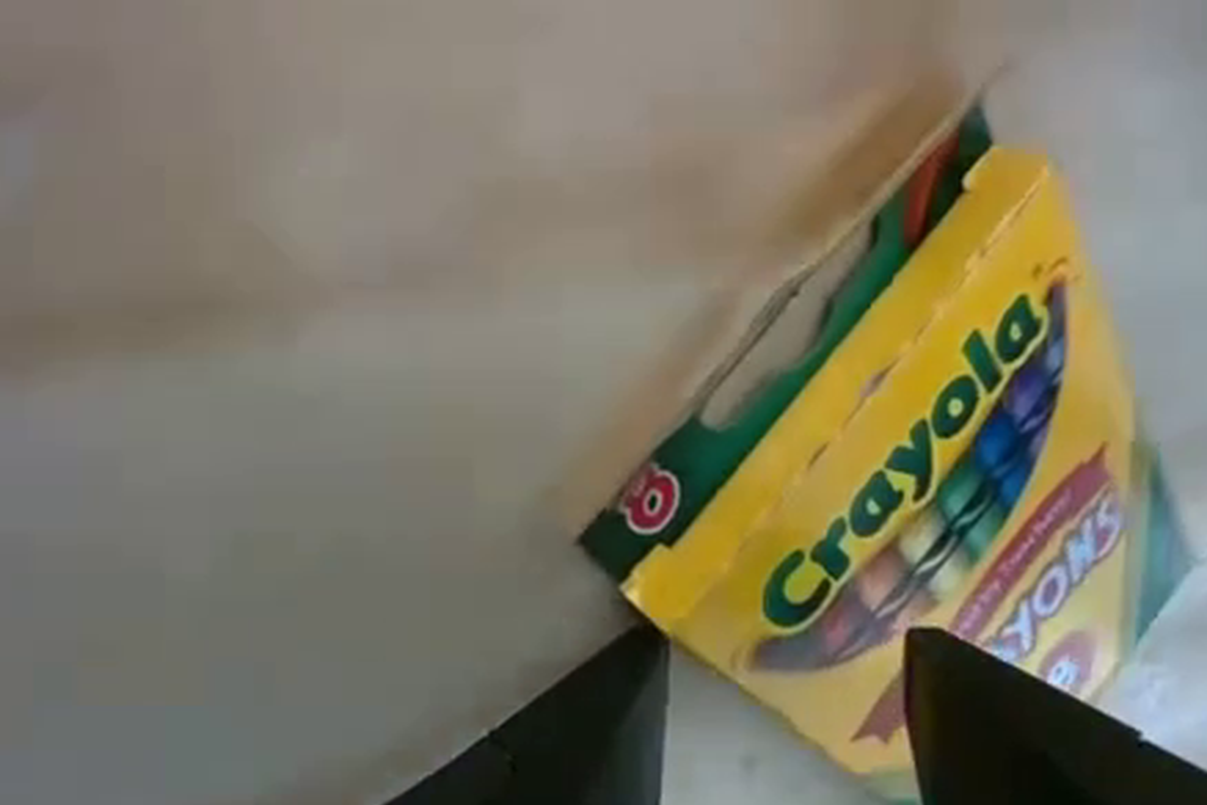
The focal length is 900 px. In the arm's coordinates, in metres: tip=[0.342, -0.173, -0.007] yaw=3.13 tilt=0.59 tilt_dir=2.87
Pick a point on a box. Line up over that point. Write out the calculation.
Box: at (847, 745)
Where the gripper would land: (784, 659)
Error right in the image ~ 0.010 m
Error up in the image ~ -0.017 m
Image right, in the arm's axes = (cos(yaw), sin(yaw)) = (cos(3.13), sin(3.13)) = (-1.000, 0.012)
Image up, in the arm's axes = (-sin(yaw), cos(yaw)) = (-0.012, -1.000)
Move = error right * image right + error up * image up = 0.010 * (-1.000, 0.012) + (-0.017) * (-0.012, -1.000) = (-0.010, 0.017) m
Target = tip + move = (0.342, -0.173) + (-0.010, 0.017) = (0.332, -0.156) m
Length of the move = sqrt((-0.010)**2 + 0.017**2) = 0.01972 m
Lined up before moving (within 0.02 m)? 0.01972 < 0.02, so yes
